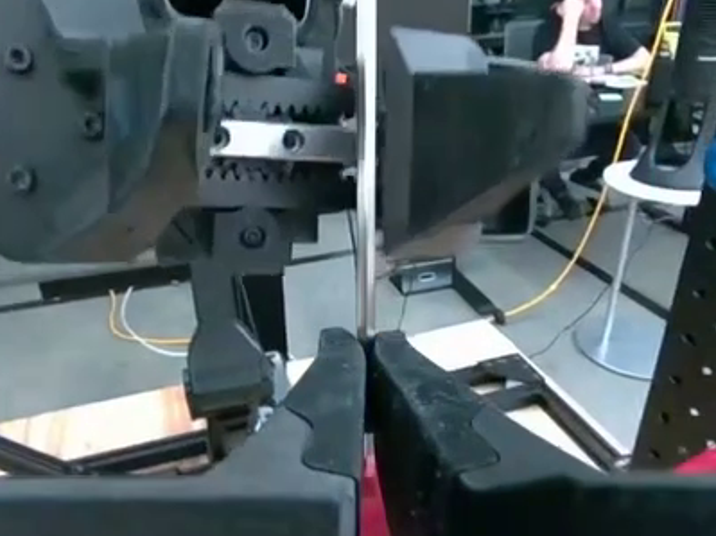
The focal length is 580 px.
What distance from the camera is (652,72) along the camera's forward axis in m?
2.081

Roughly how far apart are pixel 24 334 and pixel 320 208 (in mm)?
2535

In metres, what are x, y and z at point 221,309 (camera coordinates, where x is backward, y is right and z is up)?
(-0.560, -0.134, -0.040)

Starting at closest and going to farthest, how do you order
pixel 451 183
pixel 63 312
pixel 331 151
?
pixel 451 183 < pixel 331 151 < pixel 63 312

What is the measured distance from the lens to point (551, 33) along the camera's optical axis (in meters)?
2.943

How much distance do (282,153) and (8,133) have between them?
0.066m

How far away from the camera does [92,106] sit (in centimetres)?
11.6

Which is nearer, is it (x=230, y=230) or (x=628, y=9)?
(x=230, y=230)

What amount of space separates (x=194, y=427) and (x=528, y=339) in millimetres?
1737

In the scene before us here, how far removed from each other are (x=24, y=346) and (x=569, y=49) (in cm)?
277.2

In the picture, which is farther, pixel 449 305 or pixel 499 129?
pixel 449 305

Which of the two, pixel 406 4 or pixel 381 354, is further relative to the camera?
pixel 406 4

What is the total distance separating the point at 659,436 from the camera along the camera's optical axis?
12.88 inches

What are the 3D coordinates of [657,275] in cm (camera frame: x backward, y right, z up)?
(-264.1, 130.2, -3.0)

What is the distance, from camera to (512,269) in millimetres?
2720

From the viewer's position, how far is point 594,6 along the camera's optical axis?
2.882m

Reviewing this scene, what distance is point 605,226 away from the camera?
10.290 feet

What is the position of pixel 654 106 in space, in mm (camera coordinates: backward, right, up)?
(-2054, 1008, 555)

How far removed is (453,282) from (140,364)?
135.5 centimetres

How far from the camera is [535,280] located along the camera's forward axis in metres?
2.625

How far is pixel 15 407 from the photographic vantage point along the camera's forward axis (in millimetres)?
1866

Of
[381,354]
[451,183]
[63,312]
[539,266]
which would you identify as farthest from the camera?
[539,266]

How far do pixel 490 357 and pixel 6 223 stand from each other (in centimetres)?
73.0
